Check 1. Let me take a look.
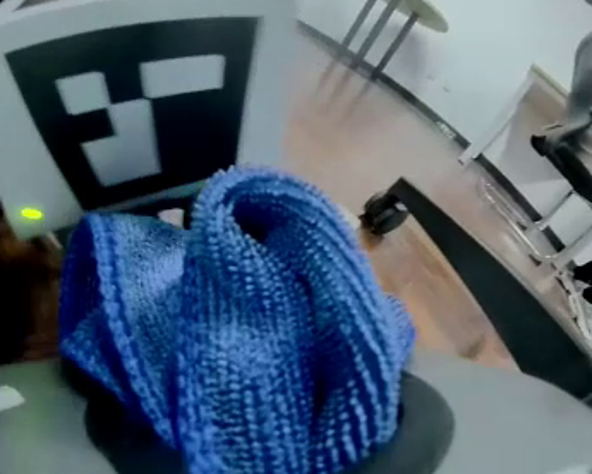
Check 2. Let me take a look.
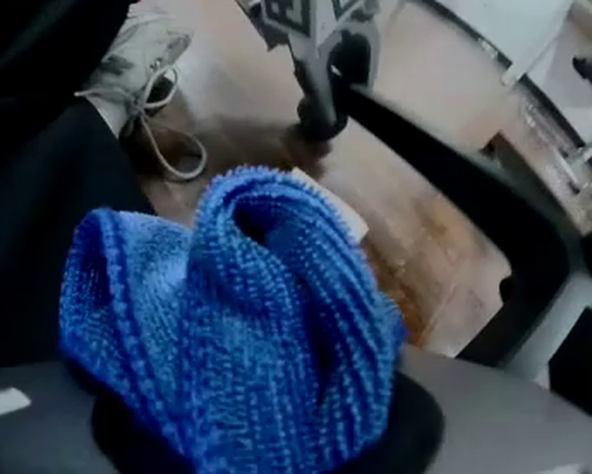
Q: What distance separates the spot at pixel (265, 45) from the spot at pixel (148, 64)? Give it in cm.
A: 31 cm
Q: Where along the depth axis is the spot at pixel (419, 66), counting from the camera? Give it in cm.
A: 67 cm
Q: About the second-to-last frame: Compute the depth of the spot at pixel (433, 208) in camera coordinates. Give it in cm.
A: 30 cm
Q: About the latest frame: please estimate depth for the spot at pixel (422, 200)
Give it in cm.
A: 37 cm
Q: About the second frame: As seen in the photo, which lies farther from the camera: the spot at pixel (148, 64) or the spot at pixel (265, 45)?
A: the spot at pixel (265, 45)
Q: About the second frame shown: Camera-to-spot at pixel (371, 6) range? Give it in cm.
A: 16 cm
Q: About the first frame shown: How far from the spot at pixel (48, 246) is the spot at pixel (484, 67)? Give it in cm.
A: 290 cm
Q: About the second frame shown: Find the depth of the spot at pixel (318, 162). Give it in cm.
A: 33 cm
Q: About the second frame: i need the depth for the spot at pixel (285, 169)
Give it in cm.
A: 31 cm
